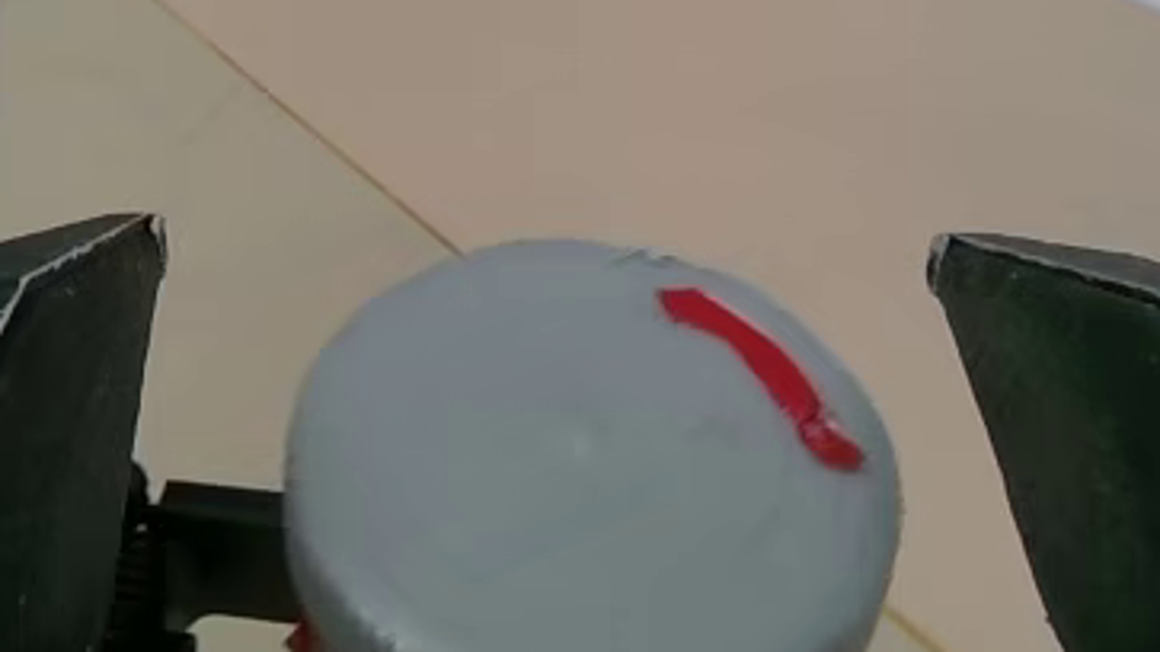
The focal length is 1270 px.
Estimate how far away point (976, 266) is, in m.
0.093
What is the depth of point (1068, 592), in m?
0.082
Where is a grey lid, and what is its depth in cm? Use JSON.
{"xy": [576, 557], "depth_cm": 7.5}
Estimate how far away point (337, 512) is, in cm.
7.9
